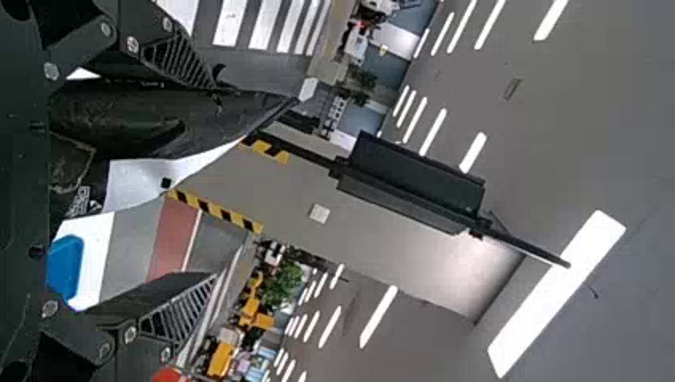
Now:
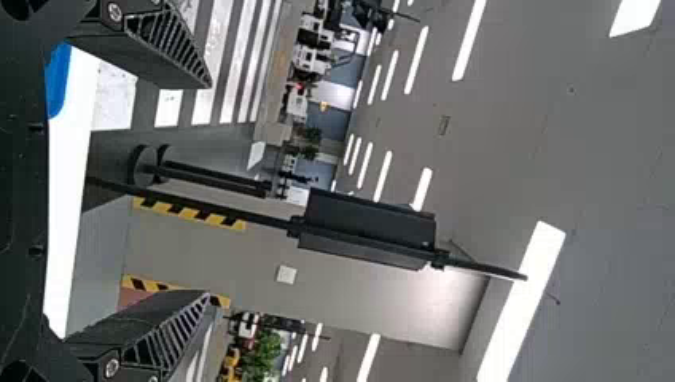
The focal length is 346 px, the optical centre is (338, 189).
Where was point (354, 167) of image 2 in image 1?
[403, 121]
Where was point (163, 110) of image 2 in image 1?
[223, 27]
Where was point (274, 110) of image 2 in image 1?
[332, 47]
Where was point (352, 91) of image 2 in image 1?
[416, 39]
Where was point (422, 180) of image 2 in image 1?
[474, 145]
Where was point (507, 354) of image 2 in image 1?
[525, 333]
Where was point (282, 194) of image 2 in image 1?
[326, 136]
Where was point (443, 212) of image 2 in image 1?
[491, 180]
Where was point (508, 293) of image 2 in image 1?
[543, 276]
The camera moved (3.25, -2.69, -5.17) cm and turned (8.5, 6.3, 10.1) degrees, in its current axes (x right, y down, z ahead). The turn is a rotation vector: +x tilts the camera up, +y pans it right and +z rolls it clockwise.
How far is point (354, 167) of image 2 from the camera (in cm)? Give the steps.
In image 1: (403, 121)
Lens distortion: small
With the camera's turn undone = (403, 121) rotated by (-8.5, -6.3, -10.1) degrees = (355, 167)
Disparity in x = 355 - 354 = 1 px, too small to triangulate
Depth by eye ≈ 789.0 cm
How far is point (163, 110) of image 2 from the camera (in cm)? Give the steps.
In image 1: (223, 27)
Lens distortion: small
With the camera's turn undone = (223, 27) rotated by (-8.5, -6.3, -10.1) degrees = (164, 105)
Disparity in y = 105 - 110 = -5 px, too small to triangulate
Depth by eye ≈ 240.1 cm
